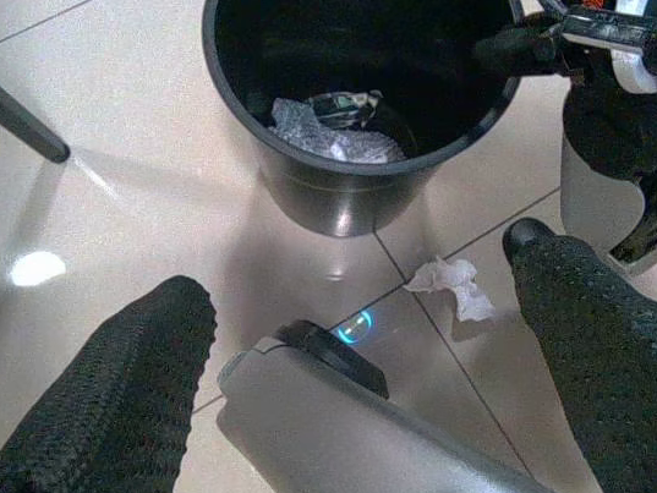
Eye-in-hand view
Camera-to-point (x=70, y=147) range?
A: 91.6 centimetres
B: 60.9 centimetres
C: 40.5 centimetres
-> B
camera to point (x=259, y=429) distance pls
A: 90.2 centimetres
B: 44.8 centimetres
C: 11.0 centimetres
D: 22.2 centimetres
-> D
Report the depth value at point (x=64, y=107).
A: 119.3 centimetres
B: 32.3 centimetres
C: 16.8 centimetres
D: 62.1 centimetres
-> D
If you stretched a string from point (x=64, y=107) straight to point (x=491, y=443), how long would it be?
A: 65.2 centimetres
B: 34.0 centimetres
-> A
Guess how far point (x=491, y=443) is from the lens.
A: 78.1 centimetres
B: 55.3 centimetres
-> B
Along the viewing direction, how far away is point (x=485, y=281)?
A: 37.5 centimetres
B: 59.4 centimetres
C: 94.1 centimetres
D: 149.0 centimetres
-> B
